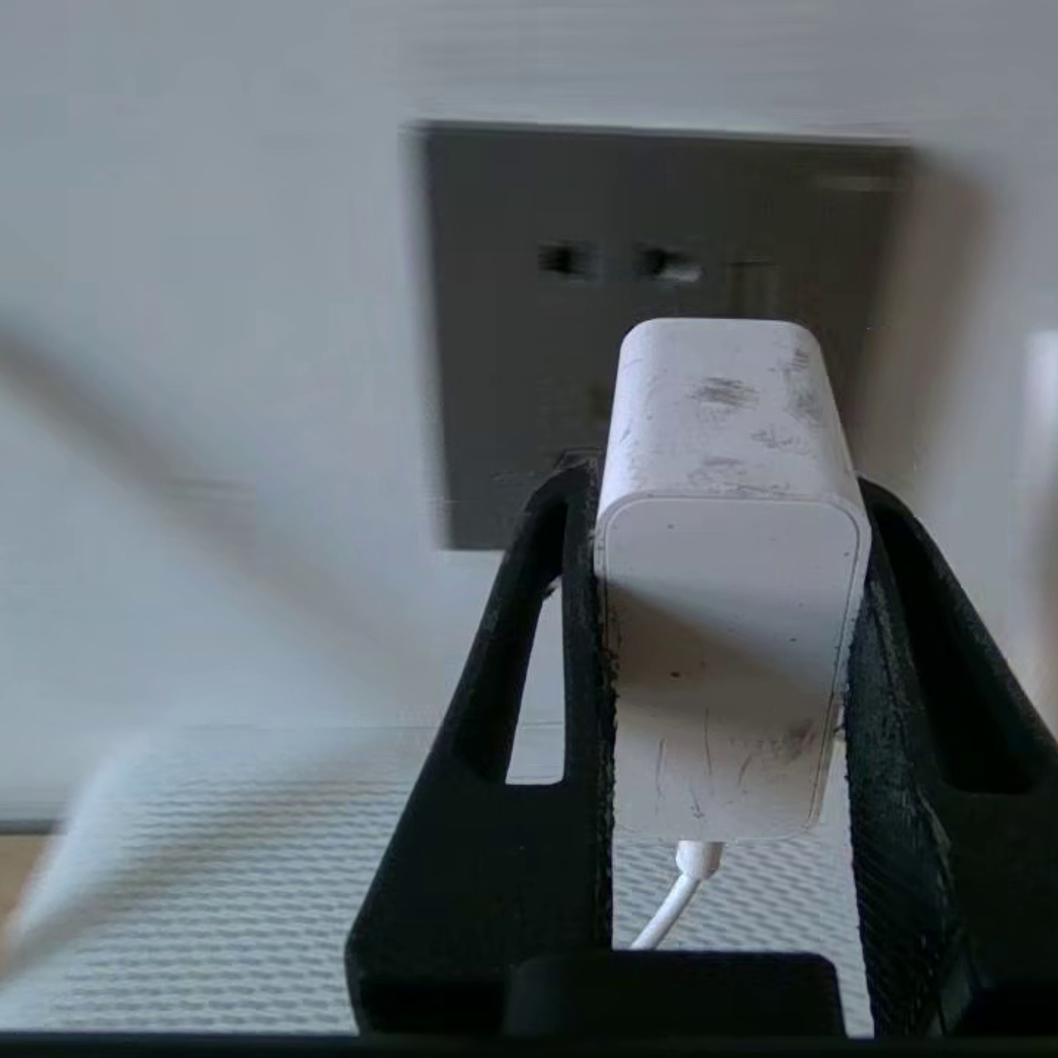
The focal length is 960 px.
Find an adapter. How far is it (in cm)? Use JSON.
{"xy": [732, 589], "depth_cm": 10.5}
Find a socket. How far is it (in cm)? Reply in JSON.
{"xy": [660, 296], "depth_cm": 18.5}
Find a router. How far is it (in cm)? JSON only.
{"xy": [278, 853], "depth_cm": 21.3}
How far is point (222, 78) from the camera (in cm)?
16.3
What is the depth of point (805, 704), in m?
0.11
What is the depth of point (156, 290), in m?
0.18
